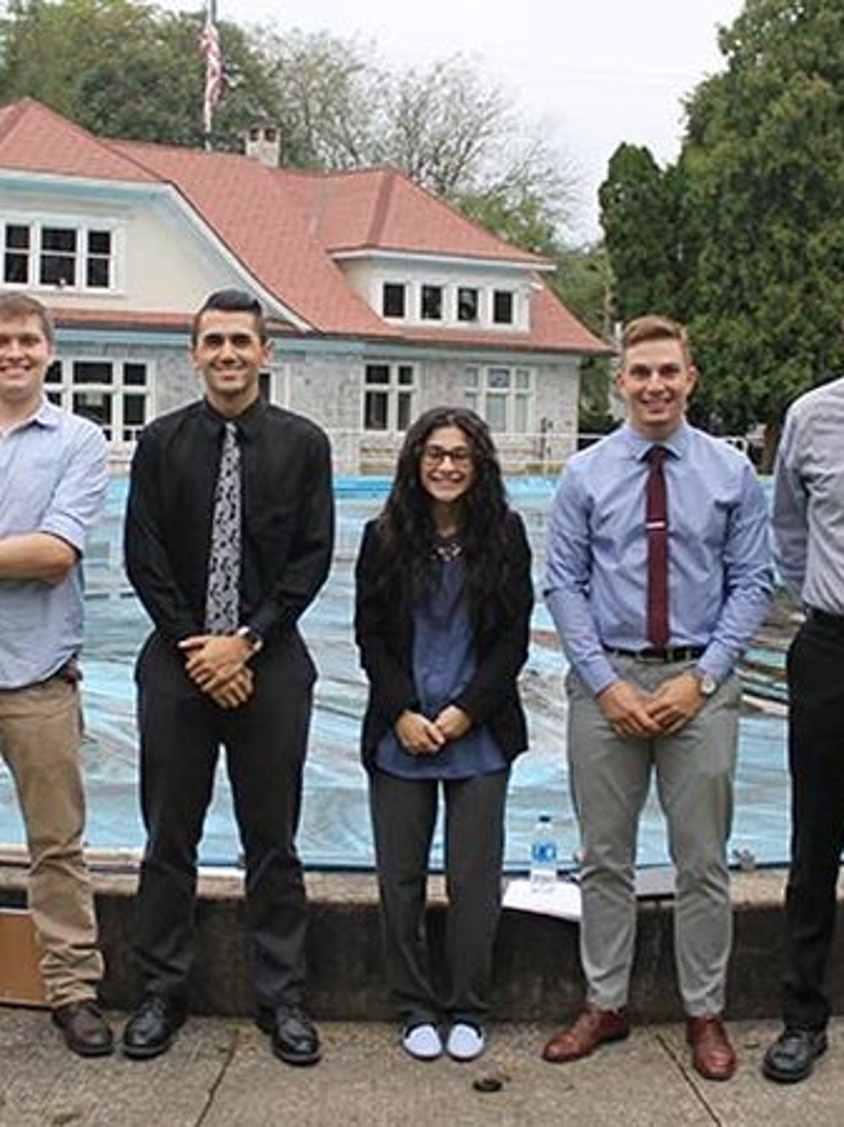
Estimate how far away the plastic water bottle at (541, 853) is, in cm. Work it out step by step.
Endpoints: (543, 813), (543, 883)
True size ≈ 19.4 cm
Size in the image = 883 - 813 = 70 px
Focal length ≈ 1810 px
Depth = focal length × true size / size in the image = 1810 × 19.4 / 70 = 501.6 cm
